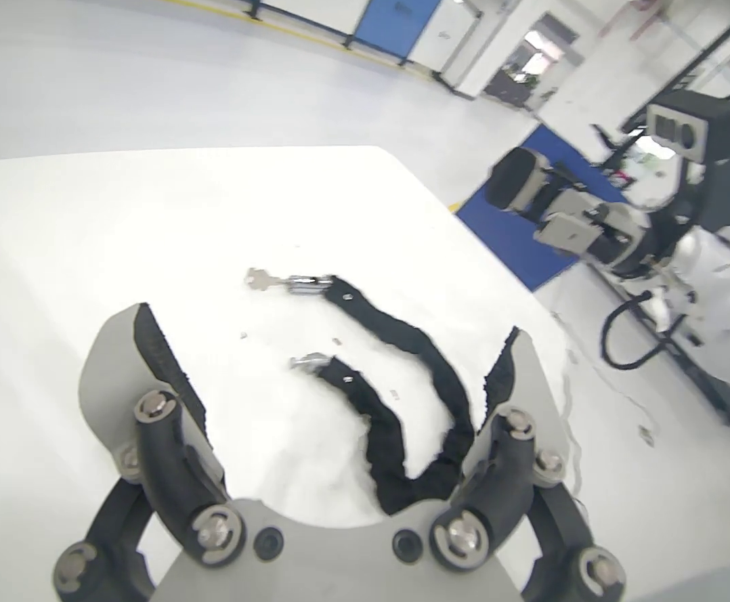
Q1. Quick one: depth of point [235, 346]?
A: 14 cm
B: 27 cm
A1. B

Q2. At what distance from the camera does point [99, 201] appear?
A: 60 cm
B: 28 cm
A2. B

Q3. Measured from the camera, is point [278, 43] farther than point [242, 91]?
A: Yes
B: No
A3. A

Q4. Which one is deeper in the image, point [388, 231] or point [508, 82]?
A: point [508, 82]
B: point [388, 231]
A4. A

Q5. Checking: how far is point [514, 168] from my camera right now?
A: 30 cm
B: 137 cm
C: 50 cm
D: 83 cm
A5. A

